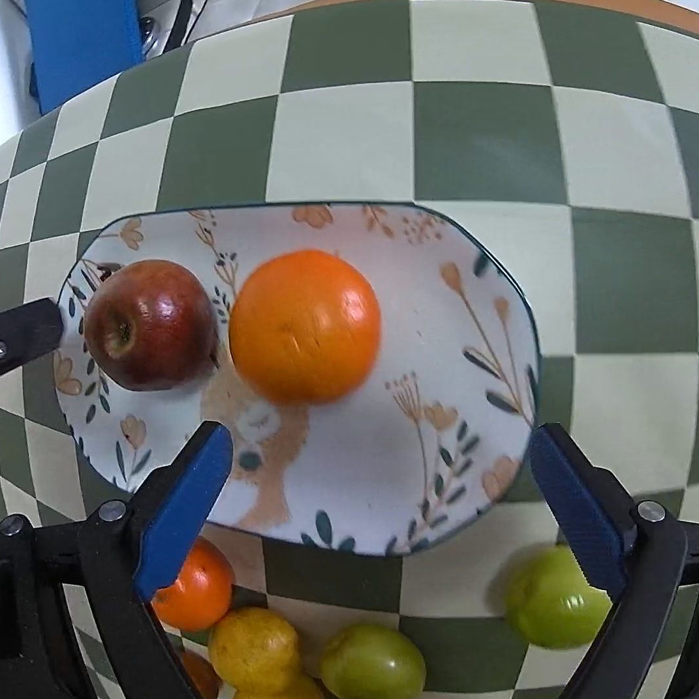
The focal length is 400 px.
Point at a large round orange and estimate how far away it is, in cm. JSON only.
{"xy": [306, 326], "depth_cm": 14.1}
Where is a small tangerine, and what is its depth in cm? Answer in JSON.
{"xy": [197, 587], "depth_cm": 16.2}
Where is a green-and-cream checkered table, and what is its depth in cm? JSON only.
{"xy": [481, 146], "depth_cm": 19.1}
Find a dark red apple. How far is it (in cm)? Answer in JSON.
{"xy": [151, 324], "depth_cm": 14.8}
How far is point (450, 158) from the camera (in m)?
0.193
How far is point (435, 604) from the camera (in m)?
0.179
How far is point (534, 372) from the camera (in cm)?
15.3
